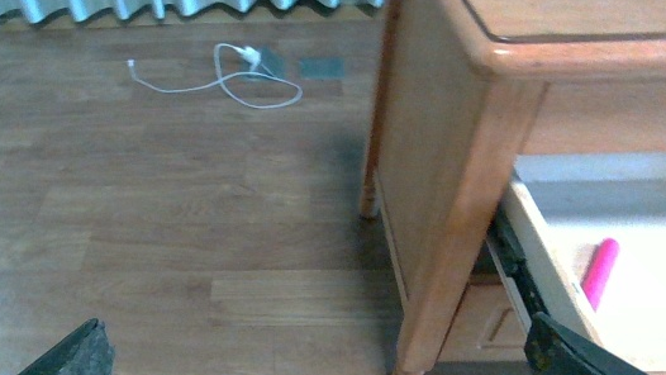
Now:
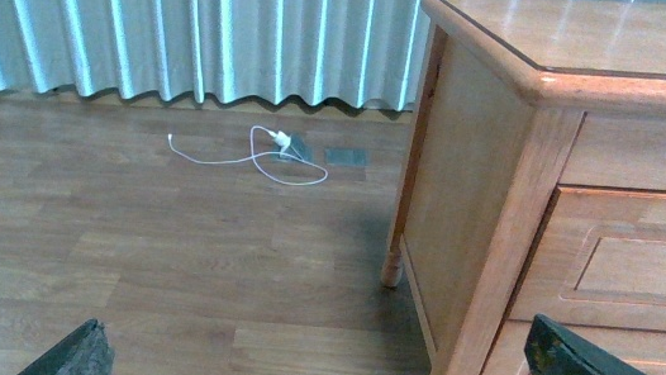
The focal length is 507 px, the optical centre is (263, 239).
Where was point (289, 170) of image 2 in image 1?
[260, 91]
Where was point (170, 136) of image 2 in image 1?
[131, 62]
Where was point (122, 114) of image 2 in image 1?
[77, 40]
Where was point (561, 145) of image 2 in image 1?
[520, 118]
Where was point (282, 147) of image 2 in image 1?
[252, 65]
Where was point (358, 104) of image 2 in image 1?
[332, 2]
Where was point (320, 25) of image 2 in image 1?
out of view
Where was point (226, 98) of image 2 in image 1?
[187, 9]
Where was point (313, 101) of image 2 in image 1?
[283, 4]
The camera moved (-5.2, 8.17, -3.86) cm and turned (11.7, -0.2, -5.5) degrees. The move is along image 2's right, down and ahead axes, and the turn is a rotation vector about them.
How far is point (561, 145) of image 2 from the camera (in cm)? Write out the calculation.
In image 1: (520, 118)
Lens distortion: small
Corrected for the turn = (520, 118) rotated by (-11.7, 0.2, 5.5) degrees = (522, 248)
Parallax in y = 248 - 145 = 103 px
Pixels from centre = 248 - 239 = 9 px
Depth = (focal length * move down - pixels from centre * move ahead) / parallax = (507 * 8.17 - 9 * (-3.86)) / 103 = (4142.19 - (-34.74)) / 103 = 4176.93 / 103 = 40.6 cm
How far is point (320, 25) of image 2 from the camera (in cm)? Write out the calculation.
In image 1: out of view, so can't triangulate
Estimated depth: about 163.2 cm
